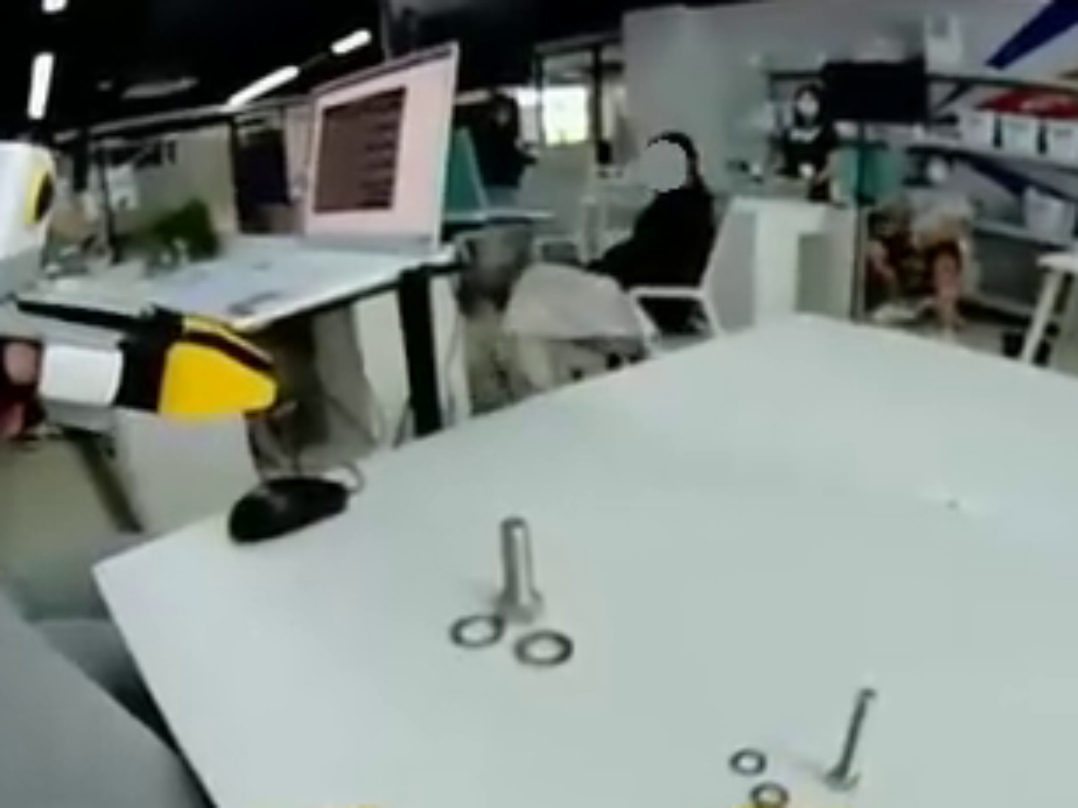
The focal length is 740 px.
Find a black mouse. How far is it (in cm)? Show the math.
Location: (281, 505)
Endpoints: (230, 523), (340, 486)
Size in pixels = √((340 - 230)² + (523 - 486)²) = 116 px
Real size ≈ 10.4 cm
Distance from the camera = focal length × real size / size in pixels = 740 × 10.4 / 116 = 66.3 cm
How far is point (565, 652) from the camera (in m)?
0.445
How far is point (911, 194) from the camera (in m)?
4.225
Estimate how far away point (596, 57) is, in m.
5.593
